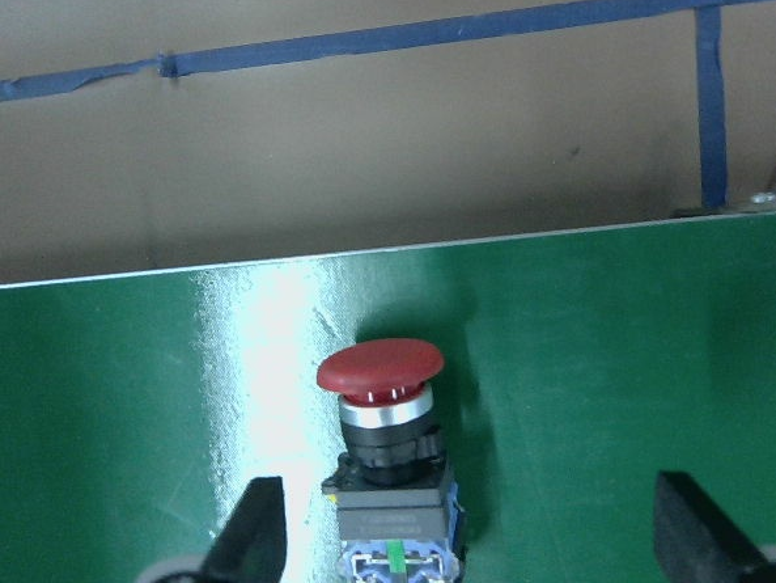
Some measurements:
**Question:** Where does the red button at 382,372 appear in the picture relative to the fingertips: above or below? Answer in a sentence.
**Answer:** In the picture, the red button at 382,372 is above the fingertips.

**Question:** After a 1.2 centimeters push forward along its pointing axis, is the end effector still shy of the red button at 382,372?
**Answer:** yes

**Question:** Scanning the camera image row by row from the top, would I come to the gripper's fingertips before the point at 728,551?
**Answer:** Yes.

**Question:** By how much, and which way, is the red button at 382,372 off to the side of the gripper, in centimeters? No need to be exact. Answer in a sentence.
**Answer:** The left/right gap between the gripper fingers and the red button at 382,372 measures 2 centimeters to the left.

